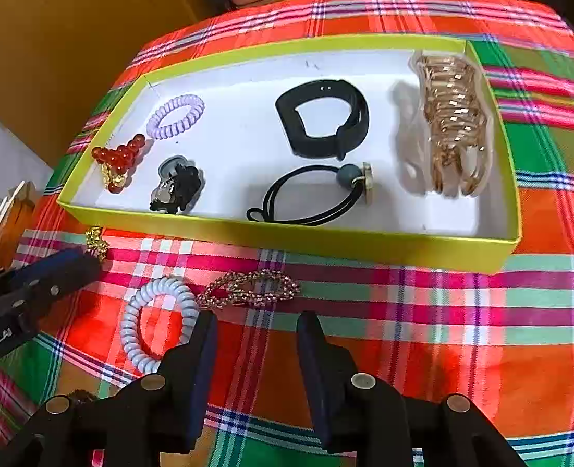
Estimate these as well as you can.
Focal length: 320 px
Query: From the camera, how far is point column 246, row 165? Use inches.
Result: I'd estimate 7.7 in.
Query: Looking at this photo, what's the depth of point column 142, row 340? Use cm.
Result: 15.8 cm from the camera.
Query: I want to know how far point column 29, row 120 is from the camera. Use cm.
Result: Point column 29, row 120 sits about 76.2 cm away.
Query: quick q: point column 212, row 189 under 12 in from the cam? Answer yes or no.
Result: yes
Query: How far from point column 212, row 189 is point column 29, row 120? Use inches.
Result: Around 41.0 in.
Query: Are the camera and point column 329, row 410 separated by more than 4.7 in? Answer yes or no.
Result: no
